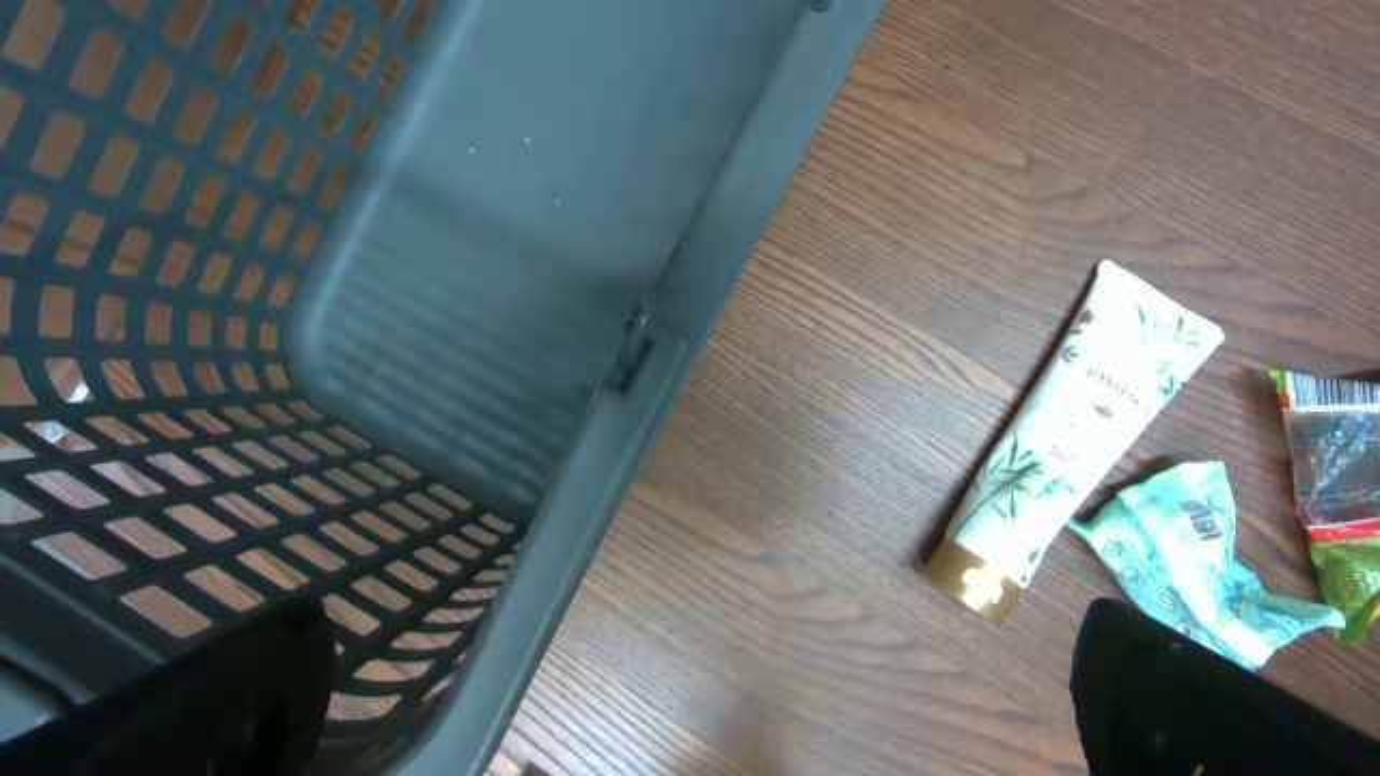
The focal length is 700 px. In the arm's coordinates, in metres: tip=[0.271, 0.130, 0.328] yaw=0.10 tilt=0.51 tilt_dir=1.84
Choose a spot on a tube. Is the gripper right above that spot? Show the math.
Tube: at (1137, 343)
Going straight down, the gripper lands at: (744, 472)
Error right in the picture ≈ 0.222 m
Error up in the picture ≈ 0.076 m
Picture right, in the arm's axes = (cos(yaw), sin(yaw)) = (cos(0.10), sin(0.10)) = (0.995, 0.100)
Picture up, in the arm's axes = (-sin(yaw), cos(yaw)) = (-0.100, 0.995)
Move = error right × picture right + error up × picture up = 0.222 × (0.995, 0.100) + 0.076 × (-0.100, 0.995) = (0.213, 0.098) m
Target = tip + move = (0.271, 0.130) + (0.213, 0.098) = (0.484, 0.228) m
Length of the move = √(0.213² + 0.098²) = 0.234 m
Lined up (within 0.02 m)? 0.234 ≥ 0.02, so no
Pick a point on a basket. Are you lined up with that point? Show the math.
Basket: at (384, 214)
Going straight down, the gripper lands at: (744, 472)
Error right in the picture ≈ -0.239 m
Error up in the picture ≈ 0.167 m
Picture right, in the arm's axes = (cos(yaw), sin(yaw)) = (cos(0.10), sin(0.10)) = (0.995, 0.100)
Picture up, in the arm's axes = (-sin(yaw), cos(yaw)) = (-0.100, 0.995)
Move = error right × picture right + error up × picture up = -0.239 × (0.995, 0.100) + 0.167 × (-0.100, 0.995) = (-0.255, 0.142) m
Target = tip + move = (0.271, 0.130) + (-0.255, 0.142) = (0.016, 0.272) m
Length of the move = √((-0.255)² + 0.142²) = 0.292 m
Lined up (within 0.02 m)? 0.292 ≥ 0.02, so no
